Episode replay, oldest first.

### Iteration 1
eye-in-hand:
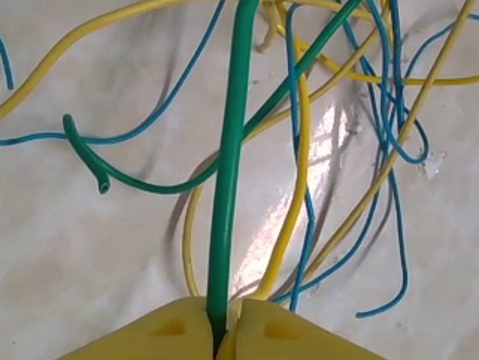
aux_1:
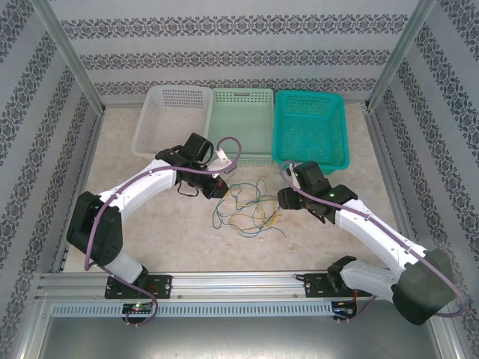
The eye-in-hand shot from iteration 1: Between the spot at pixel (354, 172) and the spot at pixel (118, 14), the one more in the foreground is the spot at pixel (118, 14).

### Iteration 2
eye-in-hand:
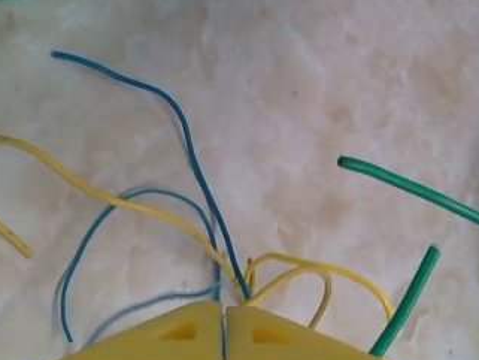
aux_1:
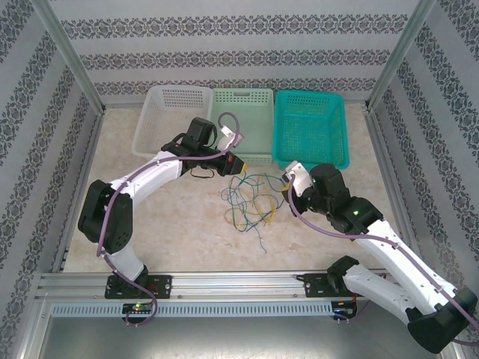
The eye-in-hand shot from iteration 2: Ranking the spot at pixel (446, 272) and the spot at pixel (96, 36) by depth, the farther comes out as the spot at pixel (446, 272).
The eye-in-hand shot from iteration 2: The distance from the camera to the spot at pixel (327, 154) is 37.5 centimeters.
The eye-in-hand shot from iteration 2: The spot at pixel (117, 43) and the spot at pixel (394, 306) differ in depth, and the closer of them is the spot at pixel (117, 43).
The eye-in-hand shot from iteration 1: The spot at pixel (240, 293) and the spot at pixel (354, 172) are 7.1 centimeters apart.
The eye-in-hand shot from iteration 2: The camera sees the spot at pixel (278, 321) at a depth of 8.7 centimeters.
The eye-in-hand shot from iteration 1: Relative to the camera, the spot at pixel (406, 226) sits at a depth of 26.4 centimeters.
